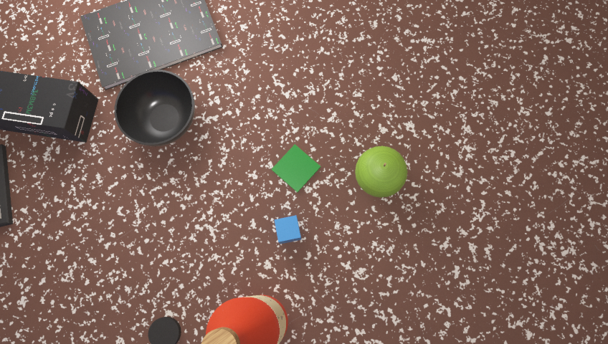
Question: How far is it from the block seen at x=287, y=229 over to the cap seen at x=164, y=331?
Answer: 22.8 cm

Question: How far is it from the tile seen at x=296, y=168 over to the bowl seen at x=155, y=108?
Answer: 25.2 cm

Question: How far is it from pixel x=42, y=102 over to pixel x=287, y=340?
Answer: 50.5 cm

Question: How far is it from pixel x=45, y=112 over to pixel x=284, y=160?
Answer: 36.1 cm

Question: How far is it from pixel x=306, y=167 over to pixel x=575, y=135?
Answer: 42.3 cm

